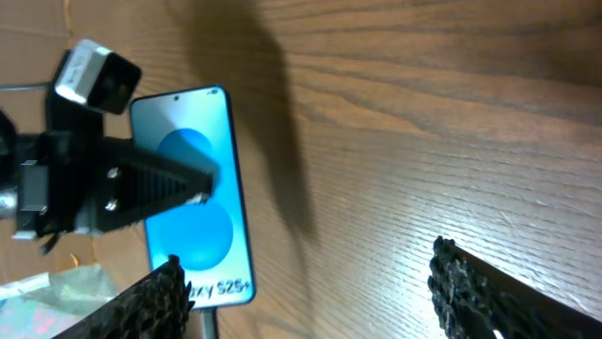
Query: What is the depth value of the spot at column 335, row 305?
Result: The depth is 24 cm.
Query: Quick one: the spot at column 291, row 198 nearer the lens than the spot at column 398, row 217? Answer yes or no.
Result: No
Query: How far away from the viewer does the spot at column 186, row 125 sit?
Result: That's 22 cm.
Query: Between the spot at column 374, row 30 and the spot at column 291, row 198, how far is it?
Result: Best guess: 14 cm.
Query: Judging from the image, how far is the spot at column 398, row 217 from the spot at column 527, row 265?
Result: Looks like 7 cm.
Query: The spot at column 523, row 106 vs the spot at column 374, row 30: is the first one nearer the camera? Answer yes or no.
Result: Yes
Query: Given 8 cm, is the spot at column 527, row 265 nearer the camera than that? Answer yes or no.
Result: No
